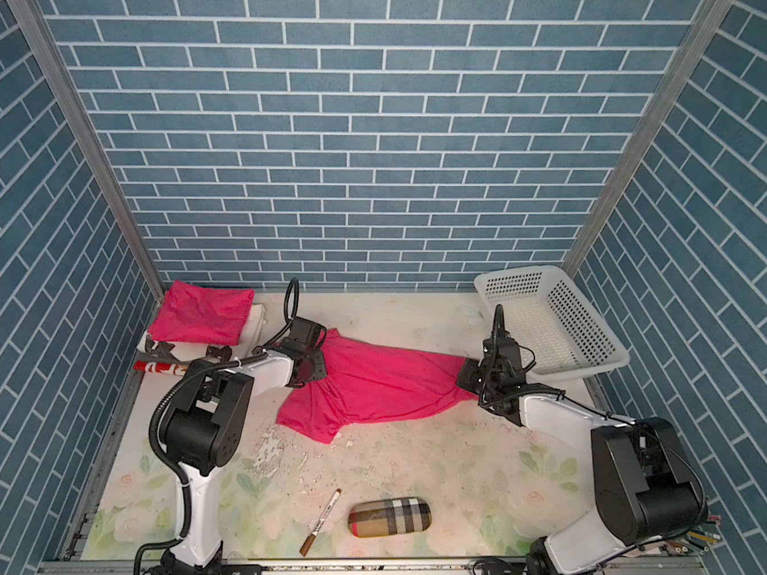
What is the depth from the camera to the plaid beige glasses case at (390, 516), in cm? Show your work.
Edges: (348, 520), (432, 513)
Actual size ≈ 16.5 cm
Apparent size = √((432 - 348)² + (520 - 513)²) = 84 px
Focal length ≈ 420 px
Depth = focal length · actual size / apparent size = 420 · 16.5 / 84 = 82.5 cm
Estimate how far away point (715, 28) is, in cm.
74.4
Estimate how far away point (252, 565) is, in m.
0.783
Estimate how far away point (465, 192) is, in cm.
101.8
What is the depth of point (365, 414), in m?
0.985
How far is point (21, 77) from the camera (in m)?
0.740
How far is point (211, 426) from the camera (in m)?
0.552
